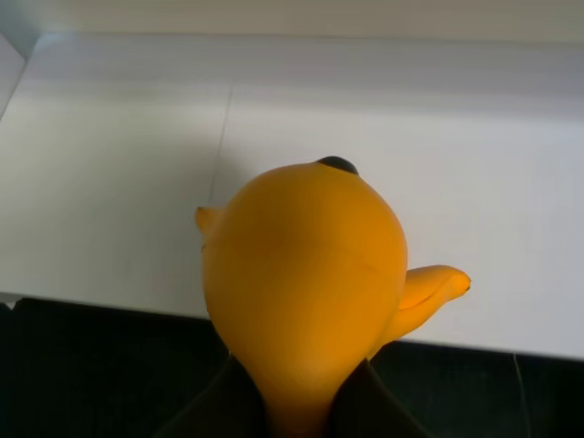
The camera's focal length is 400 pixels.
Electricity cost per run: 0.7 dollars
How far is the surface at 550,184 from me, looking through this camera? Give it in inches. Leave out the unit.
9.0
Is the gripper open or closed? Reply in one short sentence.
The gripper appears to be closed around the object it is holding.
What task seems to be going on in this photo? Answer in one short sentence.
The gripper seems to be holding or moving a rounded toy-like object near a white surface.
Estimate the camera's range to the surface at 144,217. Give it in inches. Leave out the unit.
9.1
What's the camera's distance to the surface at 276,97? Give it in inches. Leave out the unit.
10.3
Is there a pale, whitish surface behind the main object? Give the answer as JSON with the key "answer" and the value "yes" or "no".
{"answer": "yes"}
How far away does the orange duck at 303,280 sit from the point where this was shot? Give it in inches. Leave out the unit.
2.9
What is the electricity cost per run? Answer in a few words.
0.7 dollars
